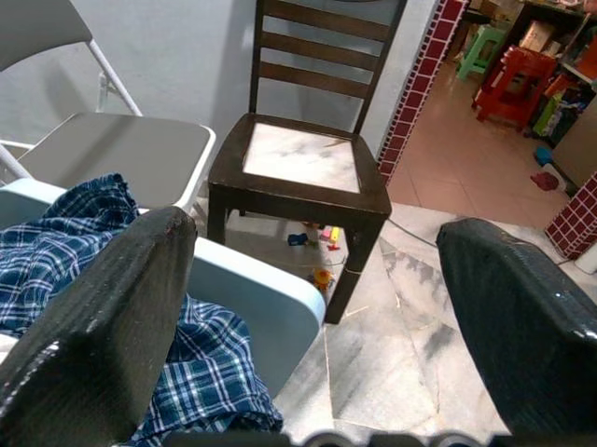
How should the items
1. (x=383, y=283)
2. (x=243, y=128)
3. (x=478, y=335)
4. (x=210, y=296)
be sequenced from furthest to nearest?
1. (x=383, y=283)
2. (x=243, y=128)
3. (x=210, y=296)
4. (x=478, y=335)

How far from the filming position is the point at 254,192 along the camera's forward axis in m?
0.821

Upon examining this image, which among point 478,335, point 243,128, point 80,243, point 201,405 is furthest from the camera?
point 243,128

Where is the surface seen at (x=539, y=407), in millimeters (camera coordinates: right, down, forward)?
(43, 33, 67)

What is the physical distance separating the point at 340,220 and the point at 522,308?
79.2 cm

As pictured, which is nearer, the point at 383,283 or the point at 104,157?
the point at 104,157

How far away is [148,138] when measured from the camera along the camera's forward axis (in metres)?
0.924

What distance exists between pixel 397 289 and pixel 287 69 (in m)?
0.781

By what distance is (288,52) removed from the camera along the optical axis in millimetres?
1034

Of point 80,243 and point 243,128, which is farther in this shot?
point 243,128

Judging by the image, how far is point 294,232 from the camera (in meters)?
1.375

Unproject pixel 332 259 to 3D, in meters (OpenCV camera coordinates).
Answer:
(0.121, 0.138, 1.315)

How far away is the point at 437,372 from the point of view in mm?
1068

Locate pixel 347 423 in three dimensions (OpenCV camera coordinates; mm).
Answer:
(121, 493, 915)

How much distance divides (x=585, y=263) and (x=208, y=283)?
172.9 cm

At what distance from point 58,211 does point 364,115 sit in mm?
903

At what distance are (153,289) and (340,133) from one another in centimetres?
107.7

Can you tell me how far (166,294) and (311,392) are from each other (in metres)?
0.971

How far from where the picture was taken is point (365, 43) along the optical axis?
1069 mm

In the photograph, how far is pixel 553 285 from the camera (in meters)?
0.067

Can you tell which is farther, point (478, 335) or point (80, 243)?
point (80, 243)

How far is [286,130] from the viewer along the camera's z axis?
106.3 centimetres

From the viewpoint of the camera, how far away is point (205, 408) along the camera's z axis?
22.0 cm
